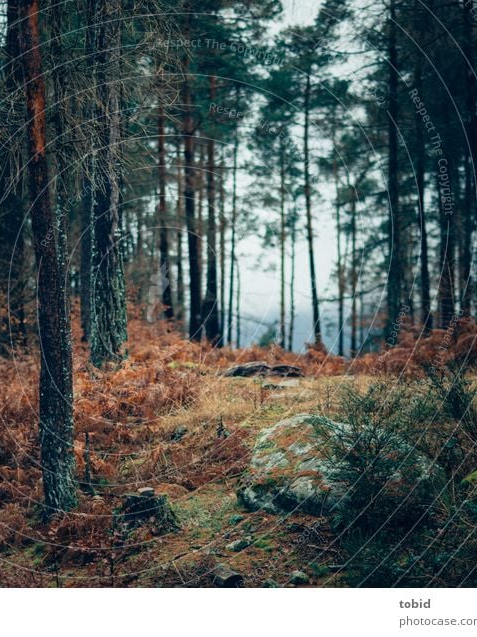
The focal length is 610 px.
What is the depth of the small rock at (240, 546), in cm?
669.9
